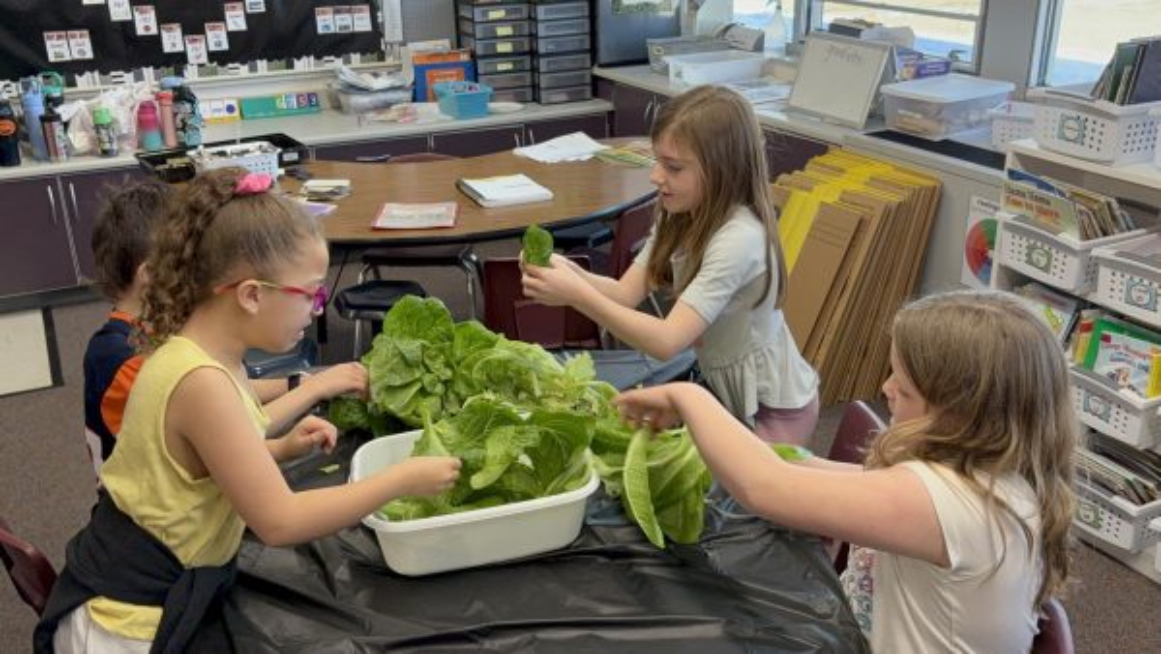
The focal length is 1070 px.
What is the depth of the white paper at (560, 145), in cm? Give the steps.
Endpoints: (512, 152), (607, 147)
Physical size ≈ 37.2 cm
Size in the image = sqrt((607 - 512)^2 + (152 - 147)^2) = 95 px
Depth = focal length * physical size / size in the image = 1070 * 37.2 / 95 = 419.0 cm
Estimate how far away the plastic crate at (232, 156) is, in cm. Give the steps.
Endpoints: (196, 153), (279, 161)
Physical size ≈ 28.5 cm
Size in the image = sqrt((279 - 196)^2 + (161 - 153)^2) = 83 px
Depth = focal length * physical size / size in the image = 1070 * 28.5 / 83 = 367.4 cm
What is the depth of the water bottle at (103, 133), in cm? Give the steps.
Endpoints: (102, 104), (108, 155)
Physical size ≈ 22.0 cm
Size in the image = sqrt((108 - 102)^2 + (155 - 104)^2) = 51 px
Depth = focal length * physical size / size in the image = 1070 * 22.0 / 51 = 461.6 cm
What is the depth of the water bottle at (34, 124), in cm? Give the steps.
Endpoints: (31, 77), (38, 160)
Physical size ≈ 35.7 cm
Size in the image = sqrt((38 - 31)^2 + (160 - 77)^2) = 83 px
Depth = focal length * physical size / size in the image = 1070 * 35.7 / 83 = 460.2 cm
